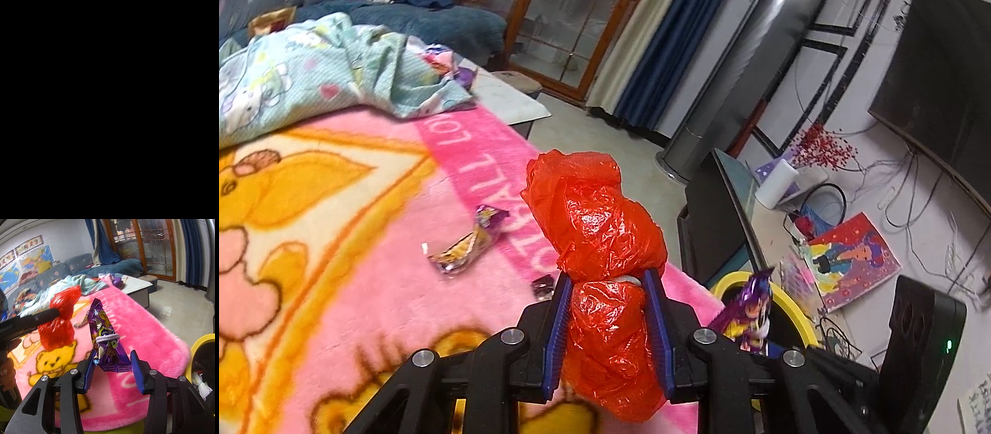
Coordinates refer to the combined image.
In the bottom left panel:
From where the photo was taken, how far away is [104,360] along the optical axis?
100mm

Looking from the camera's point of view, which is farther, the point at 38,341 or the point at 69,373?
the point at 38,341

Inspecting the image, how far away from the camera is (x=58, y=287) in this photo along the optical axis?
1.882 feet

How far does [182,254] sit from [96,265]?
6.435 ft

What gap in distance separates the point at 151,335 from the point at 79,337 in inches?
7.54

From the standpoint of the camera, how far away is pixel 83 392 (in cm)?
6.3

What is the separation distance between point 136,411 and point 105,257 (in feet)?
8.985

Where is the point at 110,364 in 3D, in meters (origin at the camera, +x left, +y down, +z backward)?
(-0.003, 0.040, -0.102)

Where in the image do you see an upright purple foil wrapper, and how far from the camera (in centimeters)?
[104,331], 10.1 centimeters

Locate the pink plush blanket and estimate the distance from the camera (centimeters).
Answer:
[139,334], 22.8 centimeters

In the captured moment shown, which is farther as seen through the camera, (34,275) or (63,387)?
(34,275)

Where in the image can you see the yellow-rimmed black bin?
(214, 338)

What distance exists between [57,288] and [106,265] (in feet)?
5.390

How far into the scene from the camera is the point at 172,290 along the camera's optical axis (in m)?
1.407

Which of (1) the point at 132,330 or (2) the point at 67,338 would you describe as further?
(1) the point at 132,330

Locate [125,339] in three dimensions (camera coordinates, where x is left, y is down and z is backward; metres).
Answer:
(-0.041, 0.030, -0.230)

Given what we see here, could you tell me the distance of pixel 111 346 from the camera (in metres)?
0.102

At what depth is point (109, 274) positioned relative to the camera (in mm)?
734

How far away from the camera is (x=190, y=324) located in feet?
2.707

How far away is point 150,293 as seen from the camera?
148.2 cm
